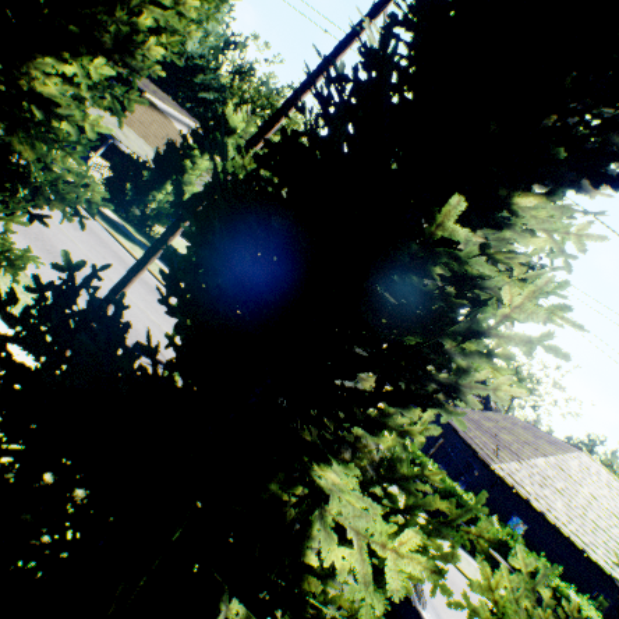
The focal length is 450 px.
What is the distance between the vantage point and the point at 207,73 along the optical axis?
5548cm

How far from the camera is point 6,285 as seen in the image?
9.55 m

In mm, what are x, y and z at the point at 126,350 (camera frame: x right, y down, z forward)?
(-1134, 244, 2902)

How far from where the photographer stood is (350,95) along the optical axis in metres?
3.31

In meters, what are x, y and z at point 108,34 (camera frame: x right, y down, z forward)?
(-2.70, -3.73, 5.97)

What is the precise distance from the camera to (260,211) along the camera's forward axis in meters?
3.63

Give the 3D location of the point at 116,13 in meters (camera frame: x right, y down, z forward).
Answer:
(-2.32, -3.60, 5.33)

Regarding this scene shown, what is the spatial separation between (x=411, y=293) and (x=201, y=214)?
194 centimetres

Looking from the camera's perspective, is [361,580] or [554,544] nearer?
[361,580]

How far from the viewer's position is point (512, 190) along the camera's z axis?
3.26 meters

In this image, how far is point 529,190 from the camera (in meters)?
3.68

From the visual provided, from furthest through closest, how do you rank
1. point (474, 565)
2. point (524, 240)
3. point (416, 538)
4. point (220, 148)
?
point (474, 565), point (524, 240), point (220, 148), point (416, 538)

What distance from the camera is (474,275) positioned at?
13.3ft

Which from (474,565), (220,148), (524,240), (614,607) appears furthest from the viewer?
(614,607)

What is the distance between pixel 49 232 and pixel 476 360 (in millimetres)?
14930

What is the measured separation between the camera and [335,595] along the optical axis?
3807 mm

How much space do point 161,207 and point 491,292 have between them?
85.1ft

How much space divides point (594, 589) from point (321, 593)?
25.4 metres

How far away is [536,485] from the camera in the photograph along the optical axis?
2328 cm

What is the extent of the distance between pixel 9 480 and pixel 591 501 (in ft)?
95.3

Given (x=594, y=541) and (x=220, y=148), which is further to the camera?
(x=594, y=541)

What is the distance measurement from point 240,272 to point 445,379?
1.94 meters
